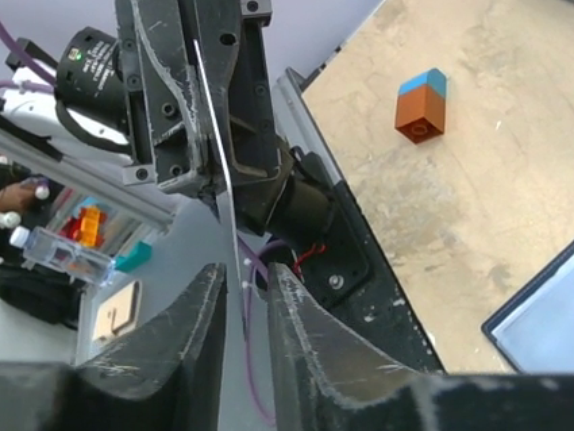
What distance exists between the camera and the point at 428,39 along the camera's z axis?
56.1 centimetres

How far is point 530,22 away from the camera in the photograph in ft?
1.54

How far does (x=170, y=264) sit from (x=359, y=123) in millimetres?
358

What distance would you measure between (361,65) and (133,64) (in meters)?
0.43

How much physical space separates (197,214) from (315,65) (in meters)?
0.27

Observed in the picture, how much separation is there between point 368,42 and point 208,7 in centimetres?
44.1

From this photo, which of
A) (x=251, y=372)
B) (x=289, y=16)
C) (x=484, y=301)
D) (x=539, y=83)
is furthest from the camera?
(x=289, y=16)

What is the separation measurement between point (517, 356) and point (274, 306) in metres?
0.29

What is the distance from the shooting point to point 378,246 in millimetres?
494

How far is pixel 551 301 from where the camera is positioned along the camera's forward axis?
13.65 inches

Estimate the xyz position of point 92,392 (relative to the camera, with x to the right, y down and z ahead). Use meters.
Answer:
(-0.014, 0.013, 0.037)

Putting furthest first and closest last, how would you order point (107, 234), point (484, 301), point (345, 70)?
point (107, 234), point (345, 70), point (484, 301)

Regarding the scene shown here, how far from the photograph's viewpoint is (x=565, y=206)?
377 millimetres

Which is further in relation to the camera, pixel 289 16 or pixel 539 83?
pixel 289 16

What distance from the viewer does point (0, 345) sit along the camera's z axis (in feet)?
8.70

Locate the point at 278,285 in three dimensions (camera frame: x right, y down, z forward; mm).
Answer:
(-2, 16, 122)

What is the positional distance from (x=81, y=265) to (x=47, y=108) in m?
0.50

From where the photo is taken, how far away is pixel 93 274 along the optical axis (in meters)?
0.92

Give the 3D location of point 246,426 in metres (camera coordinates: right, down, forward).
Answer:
(-0.040, 0.203, 0.511)

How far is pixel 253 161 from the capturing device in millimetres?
255

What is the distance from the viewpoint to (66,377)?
0.108 feet

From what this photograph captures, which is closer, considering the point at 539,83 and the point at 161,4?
the point at 161,4

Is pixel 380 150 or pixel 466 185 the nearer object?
pixel 466 185
